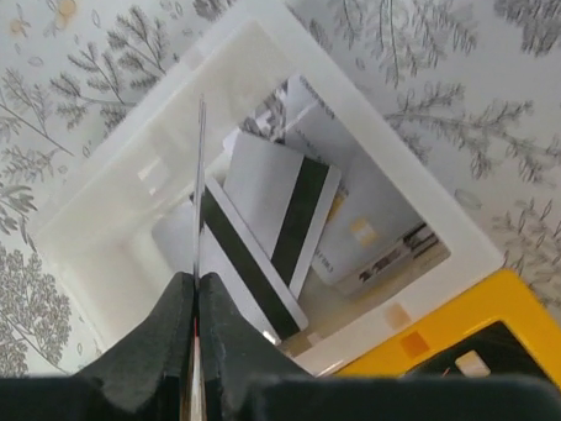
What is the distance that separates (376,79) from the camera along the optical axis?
248mm

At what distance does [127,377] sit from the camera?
0.075 metres

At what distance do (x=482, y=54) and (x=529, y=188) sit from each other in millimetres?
58

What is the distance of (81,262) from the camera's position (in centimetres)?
26.2

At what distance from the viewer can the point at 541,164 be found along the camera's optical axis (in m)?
0.229

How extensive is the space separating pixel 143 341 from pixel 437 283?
104 mm

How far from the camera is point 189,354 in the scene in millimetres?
92

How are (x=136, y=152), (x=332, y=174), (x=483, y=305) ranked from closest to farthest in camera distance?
(x=483, y=305), (x=136, y=152), (x=332, y=174)

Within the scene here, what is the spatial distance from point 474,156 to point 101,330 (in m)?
0.184

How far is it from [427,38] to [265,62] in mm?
74

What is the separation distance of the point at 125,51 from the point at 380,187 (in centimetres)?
16.1

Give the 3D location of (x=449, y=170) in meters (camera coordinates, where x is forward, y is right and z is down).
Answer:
(0.240, 0.070, -0.017)

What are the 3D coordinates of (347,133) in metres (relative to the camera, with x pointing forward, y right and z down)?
(0.240, 0.028, -0.033)

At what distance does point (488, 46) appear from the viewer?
0.766 ft

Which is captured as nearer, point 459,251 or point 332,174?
point 459,251

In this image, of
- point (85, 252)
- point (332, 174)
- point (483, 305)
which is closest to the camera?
point (483, 305)

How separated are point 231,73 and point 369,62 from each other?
0.244 feet

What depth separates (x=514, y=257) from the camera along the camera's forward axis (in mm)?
233

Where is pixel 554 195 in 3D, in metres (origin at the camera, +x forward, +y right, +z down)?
(0.228, 0.107, -0.006)

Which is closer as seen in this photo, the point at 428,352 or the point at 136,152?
the point at 428,352

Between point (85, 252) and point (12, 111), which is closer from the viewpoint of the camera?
point (85, 252)

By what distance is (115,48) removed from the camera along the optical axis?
293mm

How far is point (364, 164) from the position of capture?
0.238 m
